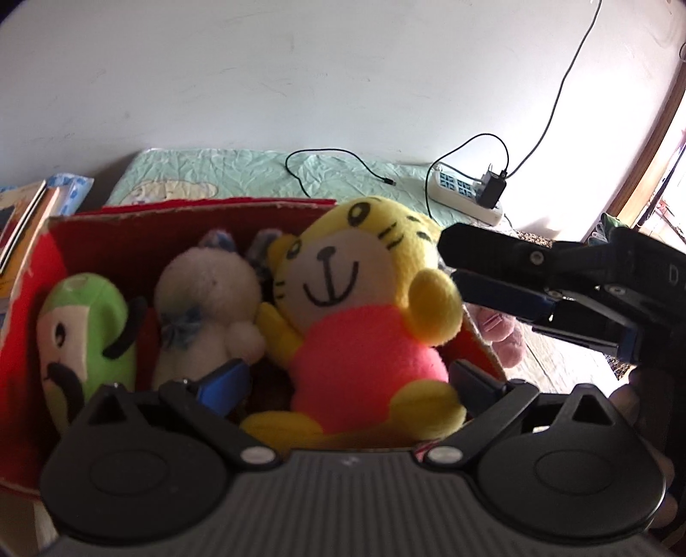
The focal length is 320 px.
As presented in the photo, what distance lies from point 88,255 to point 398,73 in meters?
0.596

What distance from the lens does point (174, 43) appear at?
353mm

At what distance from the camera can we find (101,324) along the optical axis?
5.34 inches

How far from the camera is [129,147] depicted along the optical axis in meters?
0.454

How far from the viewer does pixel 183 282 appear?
0.558ft

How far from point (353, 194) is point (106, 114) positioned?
1.642 ft

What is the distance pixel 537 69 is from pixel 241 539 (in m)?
0.905

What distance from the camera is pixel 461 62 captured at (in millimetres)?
523

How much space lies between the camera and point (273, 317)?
0.594 ft

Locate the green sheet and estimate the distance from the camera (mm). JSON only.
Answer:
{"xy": [257, 171], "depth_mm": 502}

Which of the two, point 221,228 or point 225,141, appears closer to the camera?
point 221,228

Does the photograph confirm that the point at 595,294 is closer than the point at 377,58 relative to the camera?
Yes

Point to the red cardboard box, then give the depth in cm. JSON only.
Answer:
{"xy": [128, 231], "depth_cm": 18.6}

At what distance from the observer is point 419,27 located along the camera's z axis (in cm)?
45.0

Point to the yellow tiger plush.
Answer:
(360, 309)

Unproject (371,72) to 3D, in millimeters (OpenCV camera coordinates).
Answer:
(33, -405, 508)

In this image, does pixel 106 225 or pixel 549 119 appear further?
pixel 549 119

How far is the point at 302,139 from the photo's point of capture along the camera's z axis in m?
0.579

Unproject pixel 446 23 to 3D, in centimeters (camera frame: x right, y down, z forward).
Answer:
(18.3, -51.5, 45.0)
